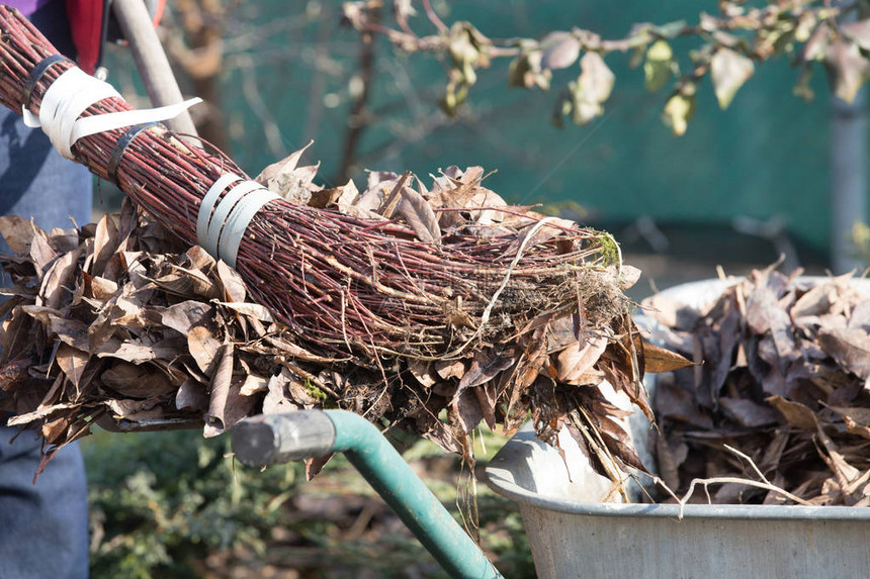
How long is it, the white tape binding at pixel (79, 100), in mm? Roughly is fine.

157 millimeters.

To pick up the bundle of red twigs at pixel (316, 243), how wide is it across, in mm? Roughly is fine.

98 millimeters.

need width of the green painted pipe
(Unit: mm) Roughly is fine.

32 millimeters.

